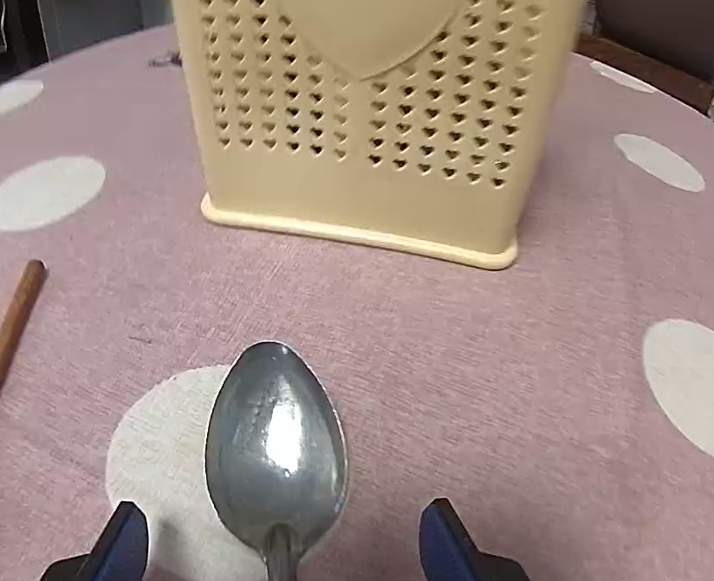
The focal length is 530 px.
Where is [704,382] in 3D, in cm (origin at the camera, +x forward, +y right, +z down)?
(17.5, 13.8, 2.9)

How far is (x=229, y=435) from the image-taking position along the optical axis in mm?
127

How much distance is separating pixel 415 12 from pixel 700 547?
0.182m

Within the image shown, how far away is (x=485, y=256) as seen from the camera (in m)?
0.206

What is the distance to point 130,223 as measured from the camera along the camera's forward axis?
0.711 ft

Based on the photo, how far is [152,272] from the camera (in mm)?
194

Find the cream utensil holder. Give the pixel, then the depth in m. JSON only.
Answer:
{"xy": [373, 64], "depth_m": 0.161}

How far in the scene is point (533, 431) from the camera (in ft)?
0.504

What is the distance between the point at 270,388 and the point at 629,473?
4.45 inches

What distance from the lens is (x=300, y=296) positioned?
0.617 feet

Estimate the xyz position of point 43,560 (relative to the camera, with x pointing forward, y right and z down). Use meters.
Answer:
(0.109, -0.082, 0.069)

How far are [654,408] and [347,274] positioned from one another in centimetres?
12.3

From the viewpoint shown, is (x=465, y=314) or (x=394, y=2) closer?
(x=394, y=2)

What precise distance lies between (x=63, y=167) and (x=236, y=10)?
159 millimetres

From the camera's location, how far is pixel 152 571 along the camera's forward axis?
112 millimetres

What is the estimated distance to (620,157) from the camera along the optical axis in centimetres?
30.7

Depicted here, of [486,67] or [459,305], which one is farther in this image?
[459,305]
